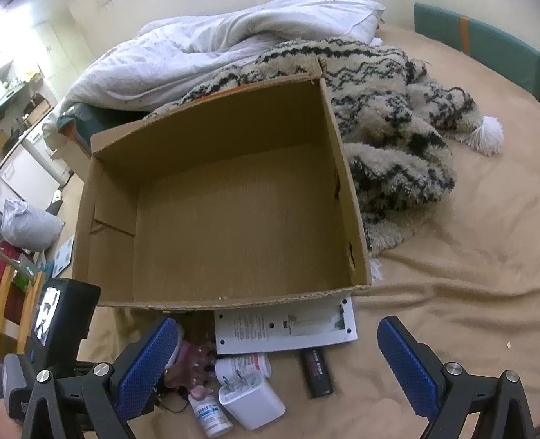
If I'm looking through this camera, how far away is the white charger plug at (252, 403)? I need it in cm. Round it. Just the number. 15
What distance is the surface at (226, 141) from the camera at? I need it in cm. Round it. Just the number. 27
dist the patterned fleece blanket at (395, 127) to the white charger plug at (252, 403)? I need it in cm. Round it. Just the number. 31
what depth is the white duvet at (223, 52) at
I need it in cm. Round it. Just the number. 57
delta depth the empty cardboard box at (242, 229) vs the black stick at (317, 372)? I need it in cm. Round it. Just the number. 10
Give the depth of the patterned fleece blanket at (395, 127) relative to the camera. I need it in cm. Round it. Just the number. 24
